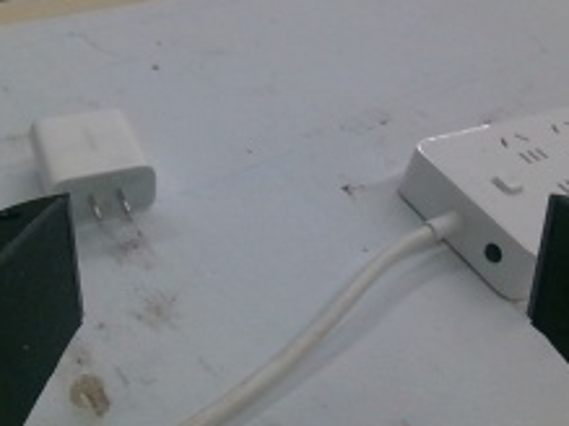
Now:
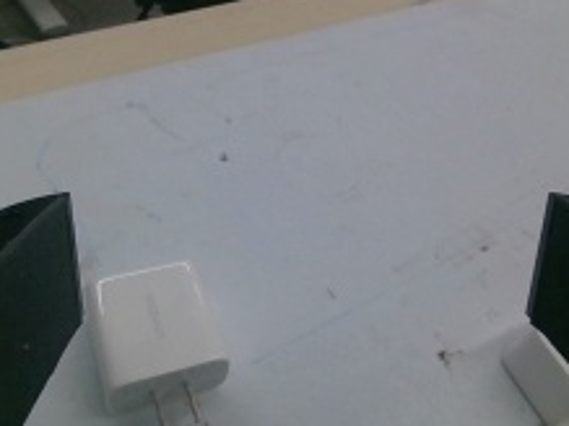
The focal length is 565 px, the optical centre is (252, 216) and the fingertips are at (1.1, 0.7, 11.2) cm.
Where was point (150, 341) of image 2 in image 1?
[86, 155]
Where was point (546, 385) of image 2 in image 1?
[431, 194]
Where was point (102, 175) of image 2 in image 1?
[47, 78]
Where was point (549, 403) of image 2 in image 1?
[433, 207]
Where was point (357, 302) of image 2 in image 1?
[272, 156]
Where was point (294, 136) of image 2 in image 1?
[218, 53]
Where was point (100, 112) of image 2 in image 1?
[44, 40]
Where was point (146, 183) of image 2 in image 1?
[86, 83]
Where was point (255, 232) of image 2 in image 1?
[183, 113]
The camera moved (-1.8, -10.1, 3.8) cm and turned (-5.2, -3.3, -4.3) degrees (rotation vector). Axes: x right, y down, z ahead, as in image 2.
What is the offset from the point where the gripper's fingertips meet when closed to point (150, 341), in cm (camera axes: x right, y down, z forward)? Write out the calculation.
In image 1: (86, 155)
Lens distortion: small
Corrected for the turn = (86, 155) rotated by (5.2, 3.3, 4.3) degrees = (126, 93)
Shift in y = 93 − 341 = -248 px
Pixels from centre = 93 − 216 = -123 px
Depth = (focal length × move down − pixels from centre × move ahead) / shift = (565 × (-10.1) − (-123) × 3.8) / (-248) = (-5706.5 − (-467.4)) / (-248) = -5239.1 / (-248) = 21.1 cm
Right of the camera = (x − centre x) × depth / focal length = (150 − 252) × 21.1 / 565 = -3.8 cm
Down from the camera = (y − centre y) × depth / focal length = (341 − 216) × 21.1 / 565 = 4.7 cm
Offset = (right, down, depth) − fingertips = (-3.8, 4.7, 21.1) − (1.1, 0.7, 11.2) = (-4.9, 4.0, 9.9) cm
Between the fingers? no
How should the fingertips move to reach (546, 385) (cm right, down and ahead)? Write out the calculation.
In image 1: (431, 194)
Lens distortion: small
Corrected for the turn = (431, 194) rotated by (5.2, 3.3, 4.3) degrees = (472, 157)
Shift in y = 157 − 385 = -228 px
Pixels from centre = 157 − 216 = -59 px
Depth = (focal length × move down − pixels from centre × move ahead) / shift = (565 × (-10.1) − (-59) × 3.8) / (-228) = (-5706.5 − (-224.2)) / (-228) = -5482.3 / (-228) = 24.0 cm
Right of the camera ≈ 12.6 cm
Down from the camera ≈ 7.3 cm
Offset = (right, down, depth) − fingertips = (12.6, 7.3, 24.0) − (1.1, 0.7, 11.2) = (11.5, 6.6, 12.8) cm
Between the fingers? no
